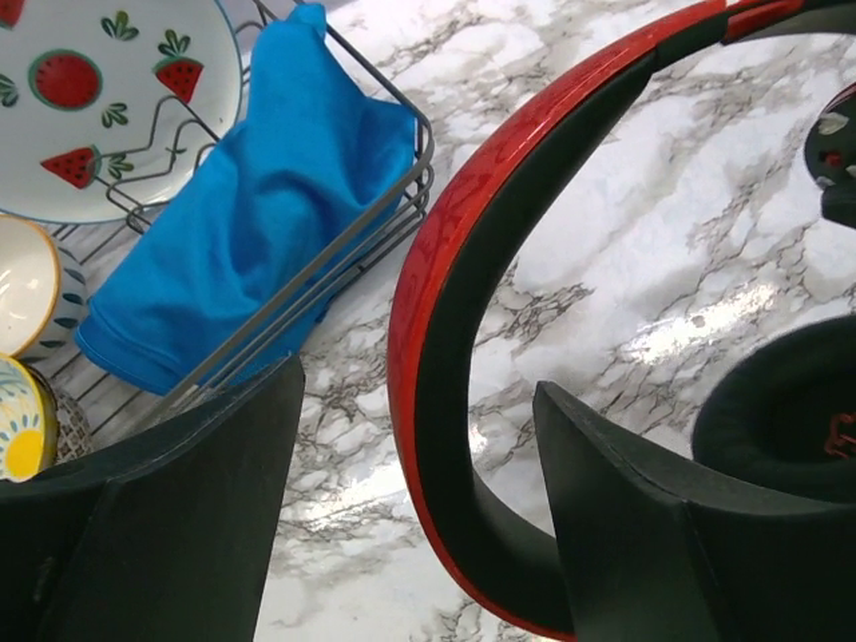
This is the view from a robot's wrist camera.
fingertip-to-blue cloth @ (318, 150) lateral offset	left by 6 cm
fingertip-to-cream bowl @ (43, 284) lateral offset	left by 28 cm
fingertip-to-patterned plate @ (87, 66) lateral offset	left by 22 cm
end effector tip to the headphones distance	5 cm
remaining end effector advance to the cream bowl @ (43, 284)	19 cm
forward distance from fingertips along the tool axis to the blue cloth	18 cm
